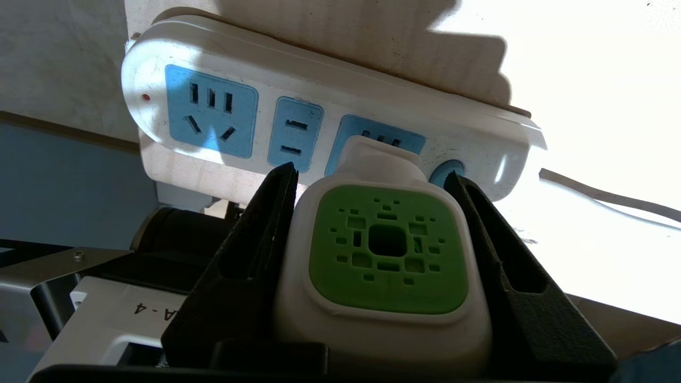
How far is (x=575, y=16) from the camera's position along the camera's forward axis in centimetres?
13.5

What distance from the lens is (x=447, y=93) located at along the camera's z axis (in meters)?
0.16

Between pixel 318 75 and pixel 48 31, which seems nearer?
pixel 318 75

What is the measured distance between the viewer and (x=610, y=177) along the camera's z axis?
0.18 meters

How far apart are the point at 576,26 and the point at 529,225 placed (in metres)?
0.11

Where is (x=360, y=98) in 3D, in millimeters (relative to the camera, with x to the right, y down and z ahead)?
(7, -39, 141)

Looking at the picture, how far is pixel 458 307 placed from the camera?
78 millimetres

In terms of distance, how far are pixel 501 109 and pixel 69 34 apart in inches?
51.71

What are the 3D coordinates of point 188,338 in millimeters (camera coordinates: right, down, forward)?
(-31, 30, 69)

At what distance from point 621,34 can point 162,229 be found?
487mm

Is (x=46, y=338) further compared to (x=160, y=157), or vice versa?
(x=46, y=338)

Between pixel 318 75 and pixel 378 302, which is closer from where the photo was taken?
pixel 378 302

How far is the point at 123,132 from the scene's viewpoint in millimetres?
1204

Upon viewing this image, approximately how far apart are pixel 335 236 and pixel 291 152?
0.256 feet

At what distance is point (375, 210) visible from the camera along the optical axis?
9.3 cm

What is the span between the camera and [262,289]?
3.13 inches

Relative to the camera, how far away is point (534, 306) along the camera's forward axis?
3.03 inches

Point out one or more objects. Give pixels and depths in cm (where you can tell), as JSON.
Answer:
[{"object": "round blue button", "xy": [445, 171]}, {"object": "white power strip", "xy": [372, 90], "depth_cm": 14.4}]
